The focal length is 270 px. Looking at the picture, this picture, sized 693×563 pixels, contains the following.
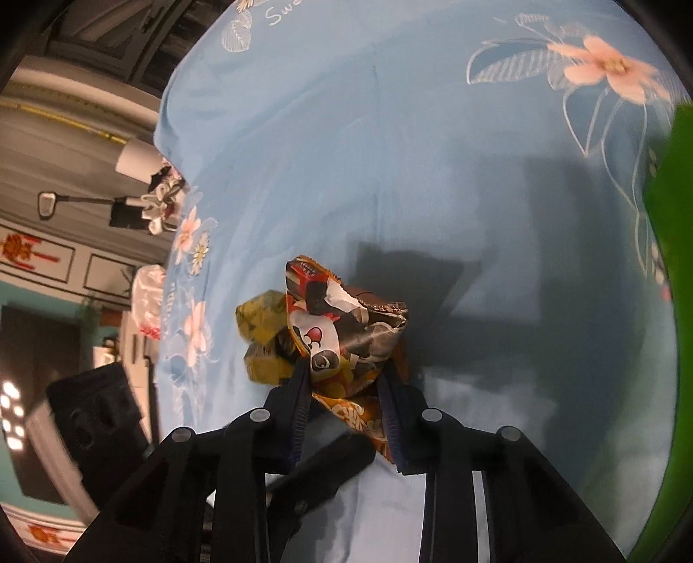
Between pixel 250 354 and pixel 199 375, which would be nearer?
pixel 250 354

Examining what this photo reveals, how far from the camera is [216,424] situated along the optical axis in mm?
244

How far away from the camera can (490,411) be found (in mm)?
105

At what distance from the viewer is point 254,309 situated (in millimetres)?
168

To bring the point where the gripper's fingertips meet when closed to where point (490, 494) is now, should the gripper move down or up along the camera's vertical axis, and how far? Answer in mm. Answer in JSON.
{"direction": "down", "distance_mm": 21}

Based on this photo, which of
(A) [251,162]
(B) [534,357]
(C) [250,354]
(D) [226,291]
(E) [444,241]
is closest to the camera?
(B) [534,357]

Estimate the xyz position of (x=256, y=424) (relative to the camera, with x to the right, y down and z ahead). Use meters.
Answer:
(-0.027, 0.038, 0.071)

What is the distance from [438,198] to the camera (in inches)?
5.69

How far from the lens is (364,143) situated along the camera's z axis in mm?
193

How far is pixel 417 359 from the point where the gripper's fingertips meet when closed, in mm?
38

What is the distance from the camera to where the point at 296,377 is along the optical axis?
3.94 inches

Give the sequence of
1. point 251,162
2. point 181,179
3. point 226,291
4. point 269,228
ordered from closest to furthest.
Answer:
point 269,228 → point 226,291 → point 251,162 → point 181,179

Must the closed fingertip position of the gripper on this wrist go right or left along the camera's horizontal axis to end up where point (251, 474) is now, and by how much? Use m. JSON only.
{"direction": "left", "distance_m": 0.024}

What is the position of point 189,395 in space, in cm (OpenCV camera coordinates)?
(-20.6, 13.2, 29.7)

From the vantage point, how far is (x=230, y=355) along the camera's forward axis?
0.248 metres

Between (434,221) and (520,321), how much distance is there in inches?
2.90

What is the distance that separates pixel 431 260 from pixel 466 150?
78 mm

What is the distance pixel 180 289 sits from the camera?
380mm

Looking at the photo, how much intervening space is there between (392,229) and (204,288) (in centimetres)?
26.5

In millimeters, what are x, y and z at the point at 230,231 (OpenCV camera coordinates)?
(-140, -80, 301)

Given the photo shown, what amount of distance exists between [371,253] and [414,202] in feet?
0.139

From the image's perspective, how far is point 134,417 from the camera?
11.7 centimetres

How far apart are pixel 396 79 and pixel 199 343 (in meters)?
0.368

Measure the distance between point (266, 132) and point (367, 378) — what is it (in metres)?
0.357

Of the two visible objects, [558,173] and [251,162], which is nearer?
[558,173]

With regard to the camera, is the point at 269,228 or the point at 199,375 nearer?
the point at 269,228

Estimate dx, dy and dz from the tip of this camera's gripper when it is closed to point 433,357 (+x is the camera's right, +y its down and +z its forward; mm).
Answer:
(44, -6, 0)
